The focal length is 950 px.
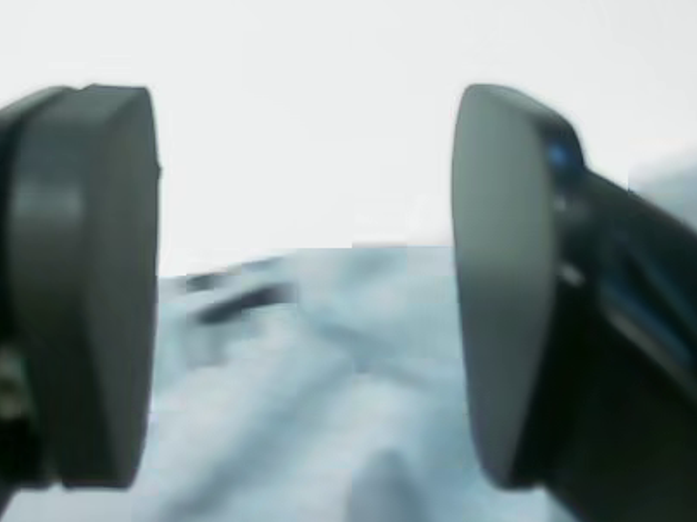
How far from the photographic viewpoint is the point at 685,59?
0.916 ft

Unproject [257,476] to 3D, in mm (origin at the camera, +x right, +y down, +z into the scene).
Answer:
(-26, 61, 273)

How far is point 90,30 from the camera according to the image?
13.64 inches

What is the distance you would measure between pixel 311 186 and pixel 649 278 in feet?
0.75

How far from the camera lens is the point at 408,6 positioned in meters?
0.31

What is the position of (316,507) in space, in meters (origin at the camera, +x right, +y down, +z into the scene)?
(-0.009, 0.068, 0.268)

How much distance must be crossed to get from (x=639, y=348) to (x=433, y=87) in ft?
0.77

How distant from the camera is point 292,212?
30.3cm

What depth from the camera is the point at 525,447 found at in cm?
9.4

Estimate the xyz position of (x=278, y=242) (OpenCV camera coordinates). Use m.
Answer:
(-0.022, -0.006, 0.302)

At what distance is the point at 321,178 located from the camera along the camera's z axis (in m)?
0.30

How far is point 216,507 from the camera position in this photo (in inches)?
10.78

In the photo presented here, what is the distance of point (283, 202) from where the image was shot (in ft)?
1.00

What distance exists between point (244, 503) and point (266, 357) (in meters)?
0.04

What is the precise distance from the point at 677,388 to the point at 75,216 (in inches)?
2.06

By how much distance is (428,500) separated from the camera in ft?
0.86
